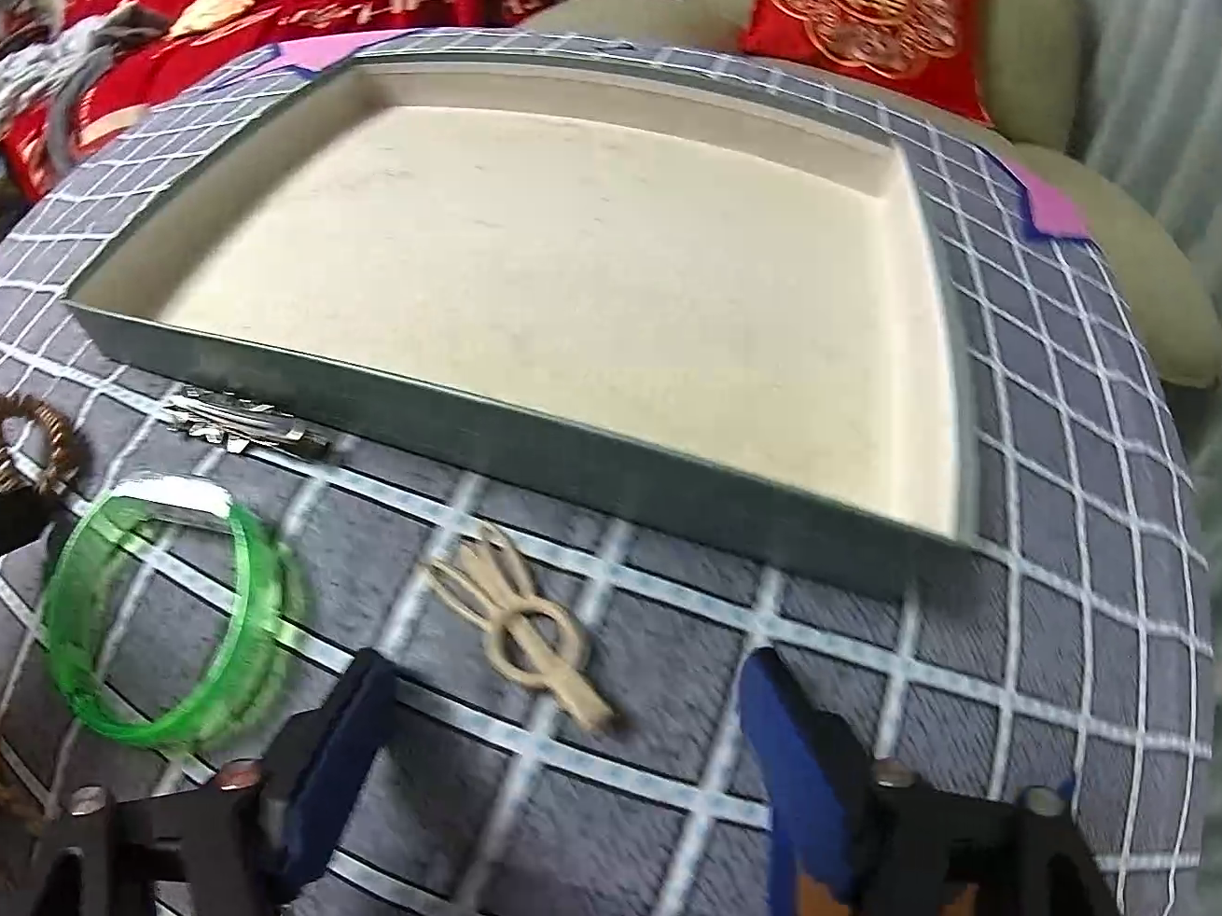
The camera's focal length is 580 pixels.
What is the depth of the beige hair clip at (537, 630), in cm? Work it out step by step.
Actual size ~ 2.1 cm
Opposite edges: (492, 668), (565, 607)
Apparent size = sqrt((565 - 492)**2 + (668 - 607)**2) = 95 px
Distance = focal length * actual size / apparent size = 580 * 2.1 / 95 = 12.8 cm
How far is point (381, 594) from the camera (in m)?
0.13
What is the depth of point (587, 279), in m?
0.17
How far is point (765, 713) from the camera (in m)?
0.10
